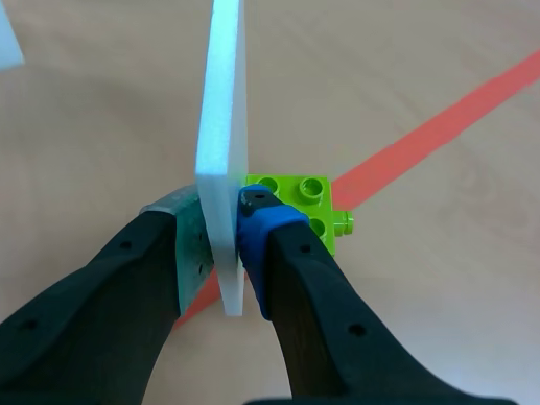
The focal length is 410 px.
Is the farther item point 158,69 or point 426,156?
point 158,69

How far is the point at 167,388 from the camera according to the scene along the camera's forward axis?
16.9 cm

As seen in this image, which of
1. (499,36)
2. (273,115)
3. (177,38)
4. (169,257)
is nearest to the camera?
(169,257)

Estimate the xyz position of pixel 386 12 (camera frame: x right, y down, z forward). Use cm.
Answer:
(10.6, -17.3, 36.5)

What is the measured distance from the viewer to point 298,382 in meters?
0.084

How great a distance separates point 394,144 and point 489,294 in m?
0.107

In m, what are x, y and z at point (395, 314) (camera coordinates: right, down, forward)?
(0.060, 0.054, 0.198)

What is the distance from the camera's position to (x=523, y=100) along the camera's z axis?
0.307m

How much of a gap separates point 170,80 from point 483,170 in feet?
0.709

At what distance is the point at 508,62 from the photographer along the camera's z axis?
335 mm

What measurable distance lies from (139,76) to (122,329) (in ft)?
0.782

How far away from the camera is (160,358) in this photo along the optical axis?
0.577 ft

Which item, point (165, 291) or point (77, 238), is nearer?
point (165, 291)

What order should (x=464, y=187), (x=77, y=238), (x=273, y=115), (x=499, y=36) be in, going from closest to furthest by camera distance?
(x=77, y=238) < (x=464, y=187) < (x=273, y=115) < (x=499, y=36)

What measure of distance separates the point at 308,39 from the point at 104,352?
0.305 m

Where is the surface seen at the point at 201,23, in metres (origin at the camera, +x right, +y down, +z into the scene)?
(-0.056, -0.146, 0.327)

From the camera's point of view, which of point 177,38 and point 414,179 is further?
point 177,38

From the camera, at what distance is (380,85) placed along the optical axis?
0.301 meters

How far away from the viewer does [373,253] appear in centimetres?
21.7

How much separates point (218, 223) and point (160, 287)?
21mm

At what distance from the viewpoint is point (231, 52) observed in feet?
0.287

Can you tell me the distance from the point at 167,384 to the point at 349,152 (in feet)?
0.545

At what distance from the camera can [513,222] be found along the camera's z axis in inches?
9.33
